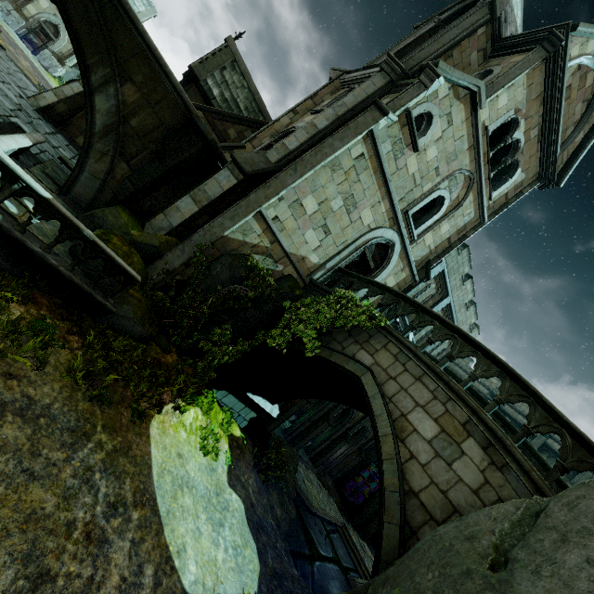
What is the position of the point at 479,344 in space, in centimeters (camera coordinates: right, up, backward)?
(433, -113, -705)

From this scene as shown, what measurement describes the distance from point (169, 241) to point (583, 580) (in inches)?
411

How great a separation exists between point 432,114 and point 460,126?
1.66 metres

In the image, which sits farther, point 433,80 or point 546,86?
point 546,86

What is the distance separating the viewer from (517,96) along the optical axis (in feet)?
39.1

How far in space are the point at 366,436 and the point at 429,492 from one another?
18.4m

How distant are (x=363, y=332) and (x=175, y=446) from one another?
592cm

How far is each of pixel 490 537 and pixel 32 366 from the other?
25.1ft

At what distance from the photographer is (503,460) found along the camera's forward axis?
5406 millimetres

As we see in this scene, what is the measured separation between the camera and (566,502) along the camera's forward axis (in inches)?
136

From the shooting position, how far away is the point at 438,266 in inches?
721

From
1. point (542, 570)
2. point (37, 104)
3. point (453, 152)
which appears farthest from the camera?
point (37, 104)

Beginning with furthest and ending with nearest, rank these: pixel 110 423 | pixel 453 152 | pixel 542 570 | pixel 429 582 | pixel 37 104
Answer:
pixel 37 104 → pixel 453 152 → pixel 110 423 → pixel 429 582 → pixel 542 570

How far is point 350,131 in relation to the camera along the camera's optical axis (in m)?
9.52

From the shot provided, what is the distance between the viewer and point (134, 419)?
6.86 meters

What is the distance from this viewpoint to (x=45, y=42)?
30000 mm

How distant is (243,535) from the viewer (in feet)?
28.1

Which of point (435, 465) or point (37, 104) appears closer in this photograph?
point (435, 465)

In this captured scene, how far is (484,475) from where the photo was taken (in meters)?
5.39

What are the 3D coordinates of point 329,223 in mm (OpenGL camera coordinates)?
(1162, 2678, -10781)

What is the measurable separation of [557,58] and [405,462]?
15882 mm

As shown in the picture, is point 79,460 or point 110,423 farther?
point 110,423

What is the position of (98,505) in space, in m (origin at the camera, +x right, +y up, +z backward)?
(-3.40, -3.58, -5.10)
